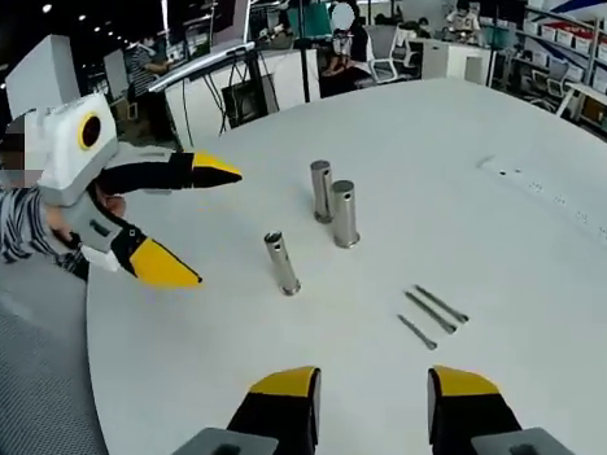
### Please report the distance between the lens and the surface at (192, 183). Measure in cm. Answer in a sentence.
The surface at (192, 183) lies at roughly 23.0 cm from the camera.

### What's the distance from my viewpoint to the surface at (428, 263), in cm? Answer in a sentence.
Measured from the camera, the surface at (428, 263) is 23.1 cm away.

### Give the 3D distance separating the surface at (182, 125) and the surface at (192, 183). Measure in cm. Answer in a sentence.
The surface at (192, 183) lies at a distance from the surface at (182, 125) of about 197.2 cm.

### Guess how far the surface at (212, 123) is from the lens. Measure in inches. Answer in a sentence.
From the lens, the surface at (212, 123) is about 75.8 in away.

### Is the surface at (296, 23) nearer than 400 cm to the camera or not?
yes

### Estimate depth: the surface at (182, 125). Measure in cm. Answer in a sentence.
Seen from the camera, the surface at (182, 125) lies at a depth of 185.1 cm.

